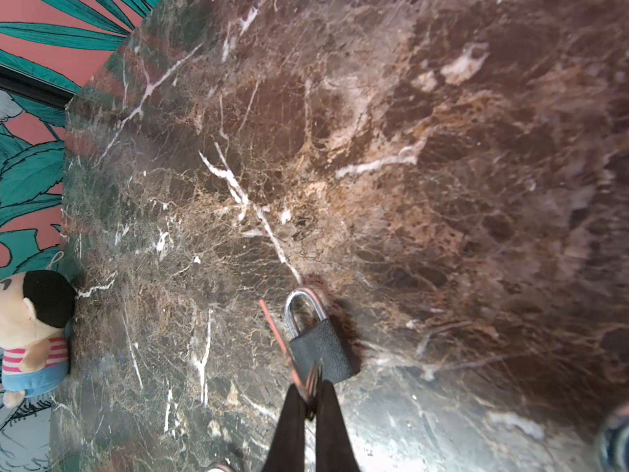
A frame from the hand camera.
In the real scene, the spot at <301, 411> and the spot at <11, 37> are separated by 63.1 cm, point to point.
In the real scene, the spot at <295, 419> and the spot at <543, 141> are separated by 12.0 cm, point to point.
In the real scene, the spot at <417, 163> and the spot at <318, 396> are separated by 9.9 cm, point to point.
